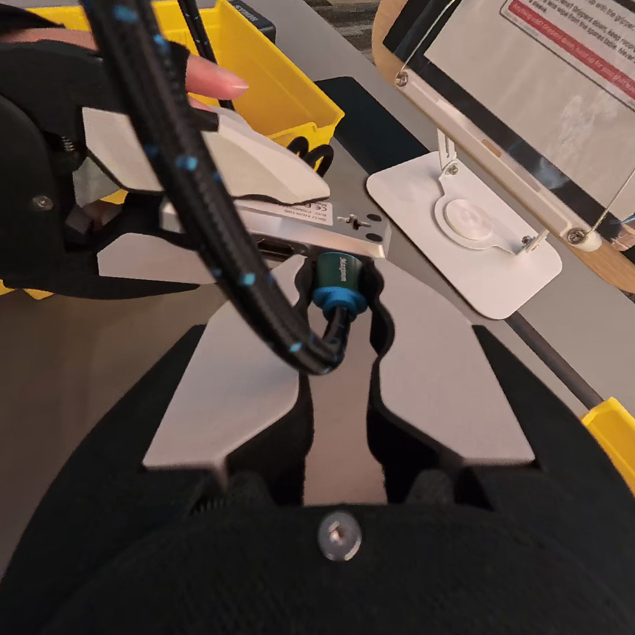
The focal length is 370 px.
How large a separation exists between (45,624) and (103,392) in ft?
0.834

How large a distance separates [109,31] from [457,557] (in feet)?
0.256

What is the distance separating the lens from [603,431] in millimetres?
240

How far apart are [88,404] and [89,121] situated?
0.215 metres

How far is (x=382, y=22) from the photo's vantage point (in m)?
0.303

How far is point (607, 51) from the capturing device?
0.680 feet

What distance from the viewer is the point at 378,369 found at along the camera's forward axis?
0.082m

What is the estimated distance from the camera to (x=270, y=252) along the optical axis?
0.150 metres

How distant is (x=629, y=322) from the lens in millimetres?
400

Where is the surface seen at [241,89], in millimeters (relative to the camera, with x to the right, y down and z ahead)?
(-33, -103, 156)

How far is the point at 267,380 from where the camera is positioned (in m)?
0.082

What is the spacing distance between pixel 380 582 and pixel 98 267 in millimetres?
155

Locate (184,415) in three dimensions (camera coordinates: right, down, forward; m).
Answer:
(-0.025, 0.018, 0.076)

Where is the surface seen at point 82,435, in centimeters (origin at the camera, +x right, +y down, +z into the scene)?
(-15.4, 7.5, 26.5)

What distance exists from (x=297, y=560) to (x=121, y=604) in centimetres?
2.1

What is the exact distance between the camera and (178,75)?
0.152 feet

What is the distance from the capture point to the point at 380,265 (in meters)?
0.117
